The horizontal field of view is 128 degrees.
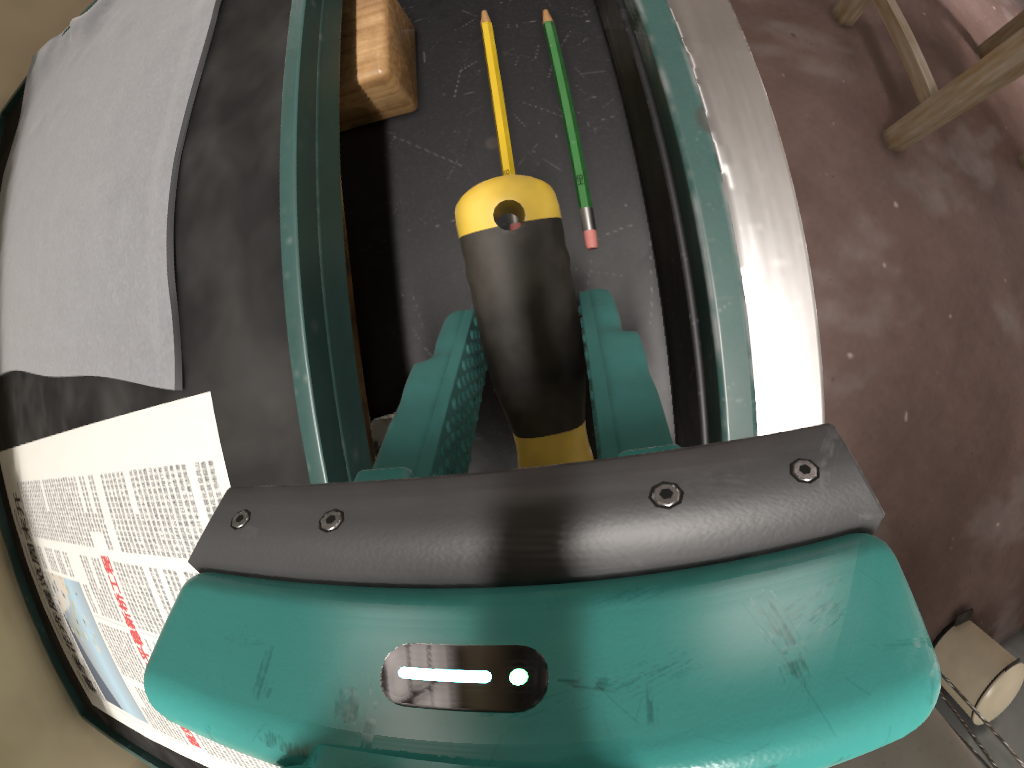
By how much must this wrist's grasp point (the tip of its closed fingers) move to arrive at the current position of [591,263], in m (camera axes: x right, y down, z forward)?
(0.037, -0.047, 0.094)

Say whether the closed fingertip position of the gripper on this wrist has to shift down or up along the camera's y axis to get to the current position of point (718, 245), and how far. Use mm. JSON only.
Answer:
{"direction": "up", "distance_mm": 34}

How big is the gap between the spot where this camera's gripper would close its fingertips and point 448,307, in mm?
119

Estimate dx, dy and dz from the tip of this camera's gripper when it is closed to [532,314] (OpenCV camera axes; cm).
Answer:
(-0.1, 0.0, -2.2)

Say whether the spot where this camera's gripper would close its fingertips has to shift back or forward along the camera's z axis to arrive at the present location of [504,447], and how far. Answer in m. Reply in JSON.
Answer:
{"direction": "forward", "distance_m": 0.109}

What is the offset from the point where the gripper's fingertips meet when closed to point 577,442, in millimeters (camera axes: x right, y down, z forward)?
(14, 38, -7)

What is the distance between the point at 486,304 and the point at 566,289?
24 mm

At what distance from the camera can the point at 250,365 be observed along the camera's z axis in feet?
0.537

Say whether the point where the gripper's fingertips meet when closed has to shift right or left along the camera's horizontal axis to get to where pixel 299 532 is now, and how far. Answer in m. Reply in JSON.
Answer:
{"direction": "left", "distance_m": 0.041}

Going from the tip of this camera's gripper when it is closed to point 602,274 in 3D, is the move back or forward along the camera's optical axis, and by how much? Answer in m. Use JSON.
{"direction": "forward", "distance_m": 0.093}

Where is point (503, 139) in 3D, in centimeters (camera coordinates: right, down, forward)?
(-0.5, -14.1, 23.9)

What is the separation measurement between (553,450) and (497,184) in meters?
0.082

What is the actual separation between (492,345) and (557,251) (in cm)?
3.3

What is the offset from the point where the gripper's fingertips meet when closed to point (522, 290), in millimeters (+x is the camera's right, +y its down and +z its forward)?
(-4, -7, -24)

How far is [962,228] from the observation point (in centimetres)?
86.4

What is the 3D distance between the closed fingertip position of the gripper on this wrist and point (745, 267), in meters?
0.091

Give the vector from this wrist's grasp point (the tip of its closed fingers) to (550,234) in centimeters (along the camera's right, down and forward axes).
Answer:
(0.4, -2.3, -2.6)

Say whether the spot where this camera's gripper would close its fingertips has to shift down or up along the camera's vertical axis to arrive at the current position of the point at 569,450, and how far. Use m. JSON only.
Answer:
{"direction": "down", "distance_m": 0.040}

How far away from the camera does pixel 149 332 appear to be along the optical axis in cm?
16.9

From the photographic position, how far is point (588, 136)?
0.238 metres
